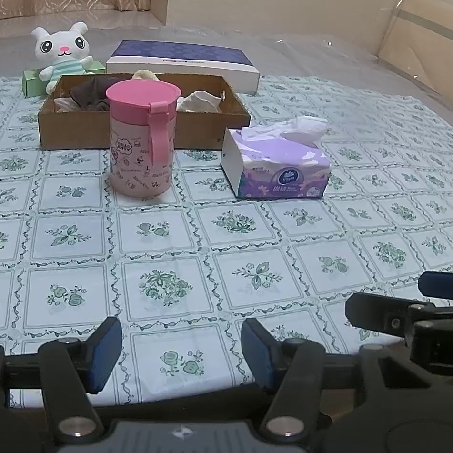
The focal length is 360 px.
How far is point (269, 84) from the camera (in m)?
0.88
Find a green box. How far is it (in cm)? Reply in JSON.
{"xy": [33, 79], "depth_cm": 68.7}
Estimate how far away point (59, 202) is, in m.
0.44
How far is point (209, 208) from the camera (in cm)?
46.1
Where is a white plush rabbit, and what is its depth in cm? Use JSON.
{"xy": [60, 53], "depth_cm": 65.2}
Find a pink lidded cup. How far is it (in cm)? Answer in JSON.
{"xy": [143, 141], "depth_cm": 41.4}
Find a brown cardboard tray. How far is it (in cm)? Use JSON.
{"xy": [77, 129], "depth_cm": 51.9}
